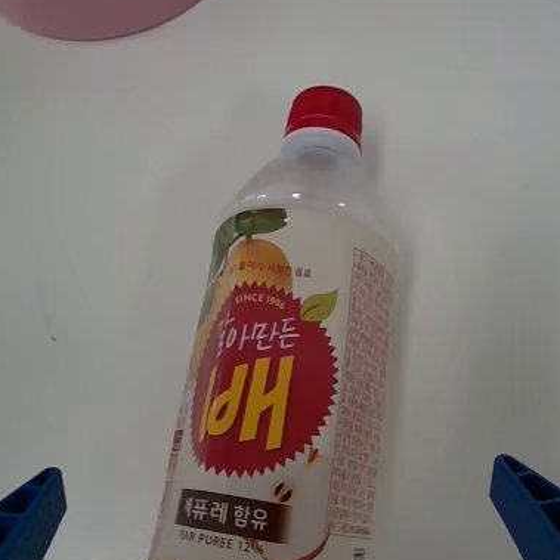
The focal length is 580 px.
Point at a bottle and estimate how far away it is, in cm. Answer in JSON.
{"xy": [257, 557], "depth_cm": 15.2}
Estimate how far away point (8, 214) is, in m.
0.268
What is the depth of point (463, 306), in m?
0.242
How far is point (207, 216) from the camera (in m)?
0.263
